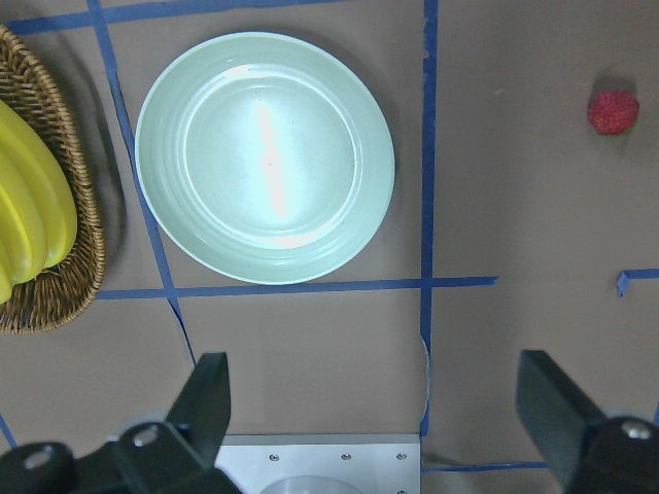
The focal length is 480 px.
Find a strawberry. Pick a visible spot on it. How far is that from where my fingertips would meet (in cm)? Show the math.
Where the fingertips would meet: at (371, 362), depth ~ 15.9 cm
Strawberry: at (612, 108), depth ~ 33.2 cm
Ahead = object depth - fingertip depth = 33.2 - 15.9 = 17.3 cm
Right of the fingertips ~ 17.9 cm
Down from the fingertips ~ -13.4 cm
Distance = sqrt(ahead**2 + right**2 + down**2) = sqrt(17.3**2 + 17.9**2 + (-13.4)**2) = 28.3 cm
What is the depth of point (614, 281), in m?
0.420
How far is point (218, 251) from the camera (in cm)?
40.6
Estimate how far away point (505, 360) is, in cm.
46.6
